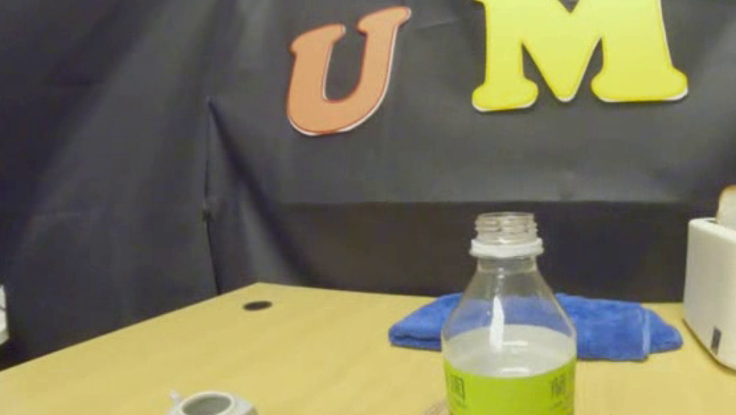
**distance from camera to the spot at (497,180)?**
approx. 705 millimeters

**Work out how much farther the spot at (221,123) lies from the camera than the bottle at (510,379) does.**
approx. 858 millimeters

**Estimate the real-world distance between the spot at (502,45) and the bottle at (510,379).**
approx. 710 millimeters

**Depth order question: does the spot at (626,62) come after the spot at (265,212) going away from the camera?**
no

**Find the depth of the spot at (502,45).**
approx. 704 millimeters

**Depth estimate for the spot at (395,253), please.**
approx. 813 millimeters

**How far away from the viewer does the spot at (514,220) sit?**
approx. 176 millimeters

